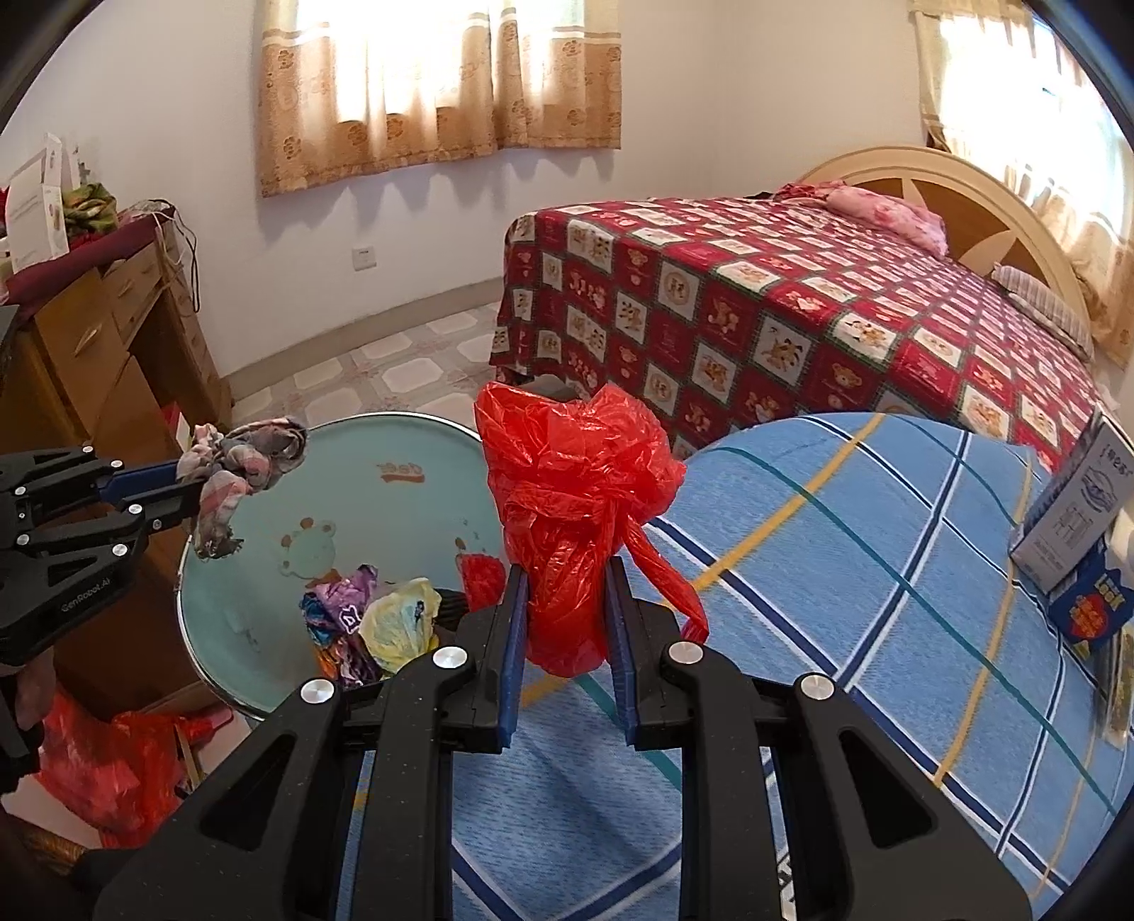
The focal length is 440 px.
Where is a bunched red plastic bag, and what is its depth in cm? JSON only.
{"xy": [574, 496], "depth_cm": 11.7}
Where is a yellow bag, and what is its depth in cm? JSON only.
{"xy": [400, 624], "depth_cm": 29.6}
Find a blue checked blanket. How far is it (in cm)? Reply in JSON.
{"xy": [852, 566], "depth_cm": 18.1}
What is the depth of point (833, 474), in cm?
22.5
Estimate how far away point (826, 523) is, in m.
0.199
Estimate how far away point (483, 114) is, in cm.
119.0
